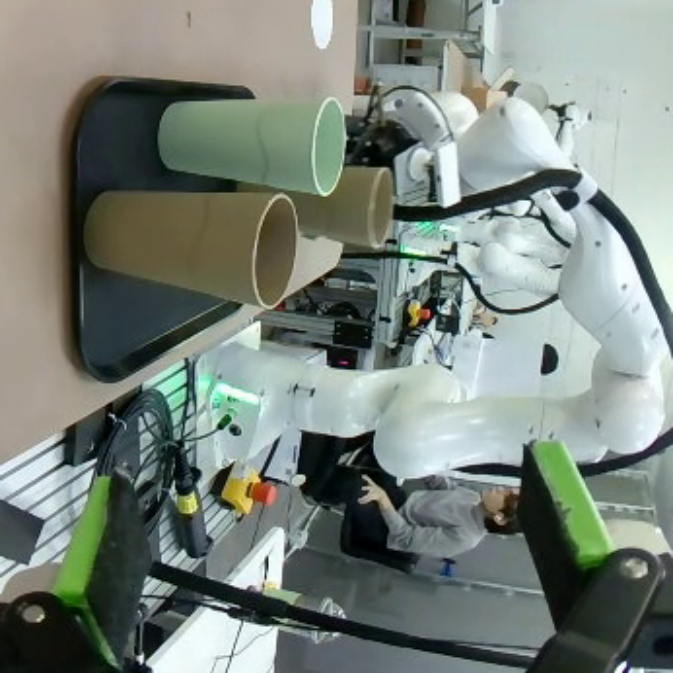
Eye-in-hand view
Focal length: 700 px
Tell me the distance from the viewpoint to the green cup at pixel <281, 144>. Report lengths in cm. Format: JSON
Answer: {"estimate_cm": 58.4}
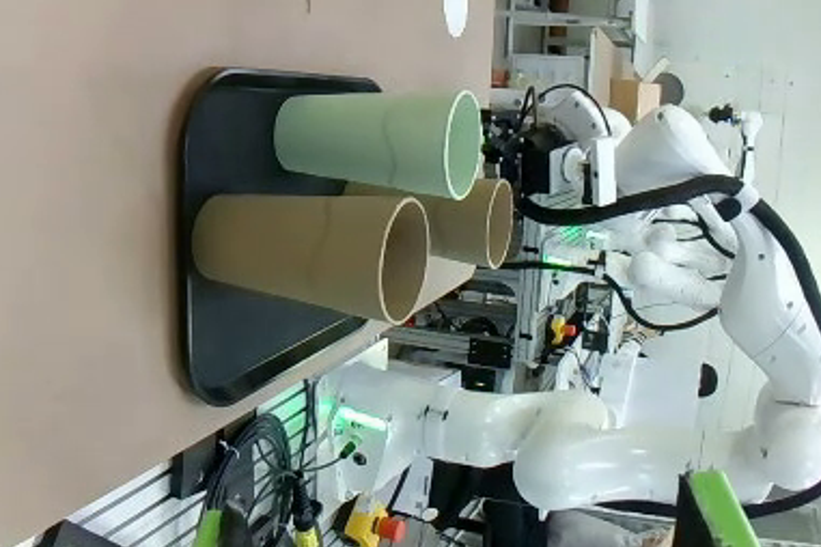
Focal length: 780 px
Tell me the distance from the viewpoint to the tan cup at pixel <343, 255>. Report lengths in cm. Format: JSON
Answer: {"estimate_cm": 49.9}
